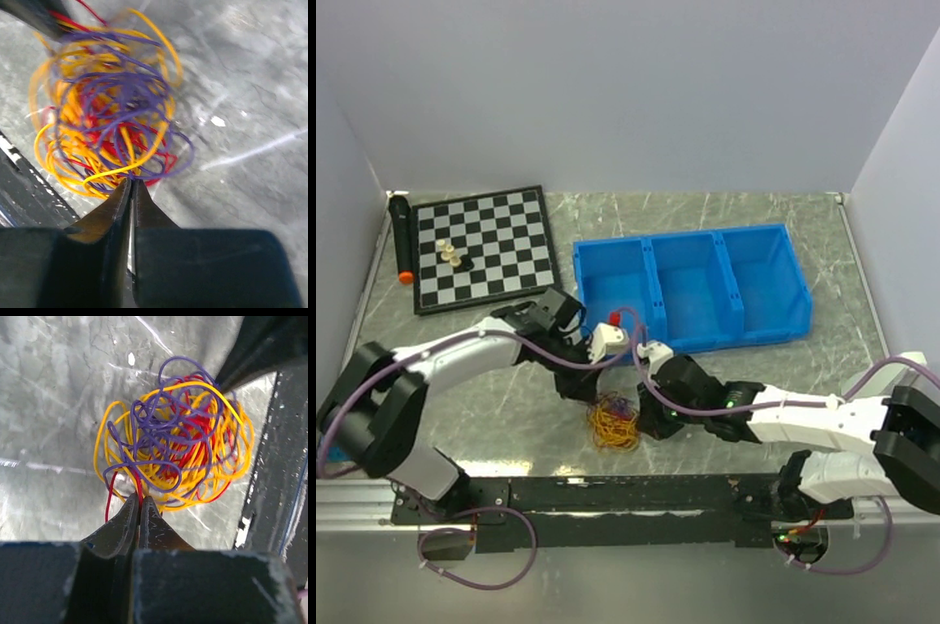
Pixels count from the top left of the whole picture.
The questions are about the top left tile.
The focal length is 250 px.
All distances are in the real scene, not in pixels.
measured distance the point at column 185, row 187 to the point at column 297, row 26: 112 millimetres
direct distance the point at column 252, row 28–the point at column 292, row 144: 69 millimetres
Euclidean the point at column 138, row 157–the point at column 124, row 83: 43 millimetres
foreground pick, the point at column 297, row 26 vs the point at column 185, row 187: the point at column 297, row 26
